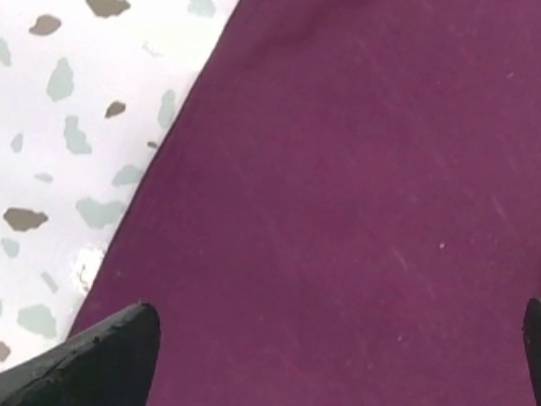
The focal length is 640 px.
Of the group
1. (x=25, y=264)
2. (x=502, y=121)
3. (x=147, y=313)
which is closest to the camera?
(x=147, y=313)

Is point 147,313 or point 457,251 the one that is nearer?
point 147,313

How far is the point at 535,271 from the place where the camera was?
0.992ft

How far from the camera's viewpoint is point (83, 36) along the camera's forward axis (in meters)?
0.309

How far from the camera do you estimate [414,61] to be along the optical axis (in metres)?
0.297

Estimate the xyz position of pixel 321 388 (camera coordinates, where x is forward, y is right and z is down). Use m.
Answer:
(0.319, 0.026, 0.093)

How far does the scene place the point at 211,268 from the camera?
316 mm

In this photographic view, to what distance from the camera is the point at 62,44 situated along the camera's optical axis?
310mm

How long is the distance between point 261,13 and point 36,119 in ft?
0.378

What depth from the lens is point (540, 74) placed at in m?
0.293

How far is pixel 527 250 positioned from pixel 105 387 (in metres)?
0.238

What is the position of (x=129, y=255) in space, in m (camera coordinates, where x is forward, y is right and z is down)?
(0.318, -0.066, 0.025)

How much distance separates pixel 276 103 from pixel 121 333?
19.0cm

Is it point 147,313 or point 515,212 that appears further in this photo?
point 515,212

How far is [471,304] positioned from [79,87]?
0.704 feet

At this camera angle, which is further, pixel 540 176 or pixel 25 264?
pixel 25 264

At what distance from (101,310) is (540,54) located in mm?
246

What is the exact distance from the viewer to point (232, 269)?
0.315 metres

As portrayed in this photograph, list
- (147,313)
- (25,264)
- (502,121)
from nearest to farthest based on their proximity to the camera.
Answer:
(147,313), (502,121), (25,264)

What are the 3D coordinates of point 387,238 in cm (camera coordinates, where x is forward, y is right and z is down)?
(30.7, 5.7, 1.8)

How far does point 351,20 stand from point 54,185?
15.9cm

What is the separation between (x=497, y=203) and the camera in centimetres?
30.0

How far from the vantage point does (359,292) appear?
31.1cm
